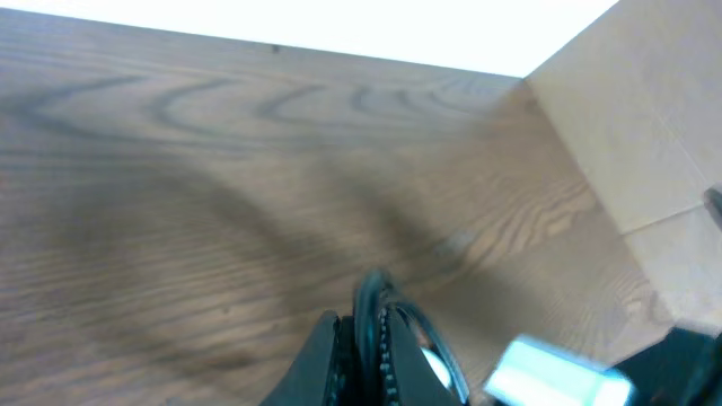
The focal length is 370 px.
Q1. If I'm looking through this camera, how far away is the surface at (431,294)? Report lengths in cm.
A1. 40.6 centimeters

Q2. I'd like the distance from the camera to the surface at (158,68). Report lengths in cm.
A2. 34.8 centimeters

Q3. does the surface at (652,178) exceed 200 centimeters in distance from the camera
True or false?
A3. false

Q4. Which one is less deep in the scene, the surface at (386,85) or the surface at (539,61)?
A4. the surface at (386,85)

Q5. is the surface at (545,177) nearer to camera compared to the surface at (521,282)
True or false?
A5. false

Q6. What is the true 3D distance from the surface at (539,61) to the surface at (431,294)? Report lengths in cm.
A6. 66.3 centimeters

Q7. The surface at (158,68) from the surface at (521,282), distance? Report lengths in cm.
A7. 50.3 centimeters

